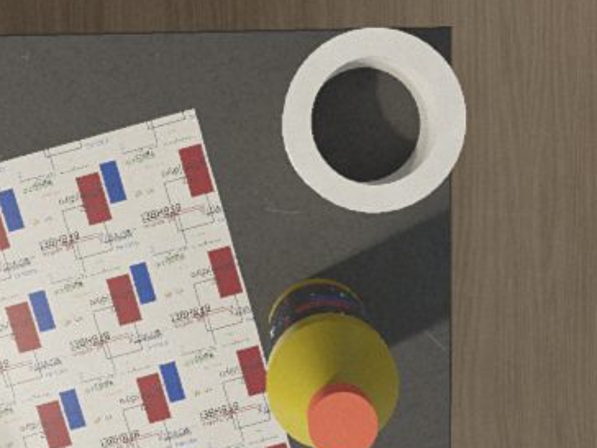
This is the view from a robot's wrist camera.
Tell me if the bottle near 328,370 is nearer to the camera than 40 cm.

yes

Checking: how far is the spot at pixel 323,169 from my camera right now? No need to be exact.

38 cm

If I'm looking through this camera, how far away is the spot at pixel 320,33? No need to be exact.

42 cm

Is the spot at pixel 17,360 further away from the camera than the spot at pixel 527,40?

no

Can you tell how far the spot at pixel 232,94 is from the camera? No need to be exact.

42 cm

